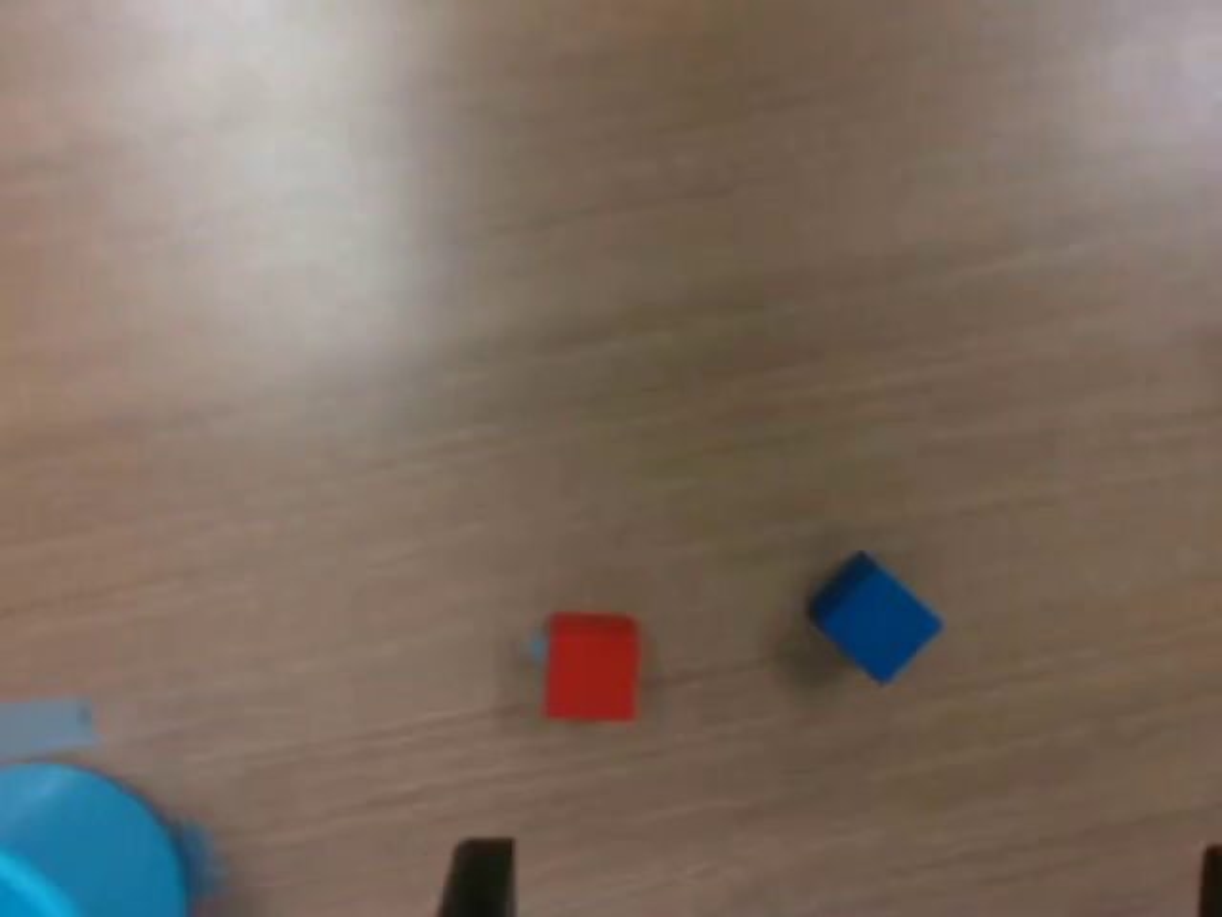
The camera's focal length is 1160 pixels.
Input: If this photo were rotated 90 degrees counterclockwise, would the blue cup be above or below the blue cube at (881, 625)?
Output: Below.
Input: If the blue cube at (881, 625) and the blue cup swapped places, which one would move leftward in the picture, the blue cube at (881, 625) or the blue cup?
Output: The blue cube.
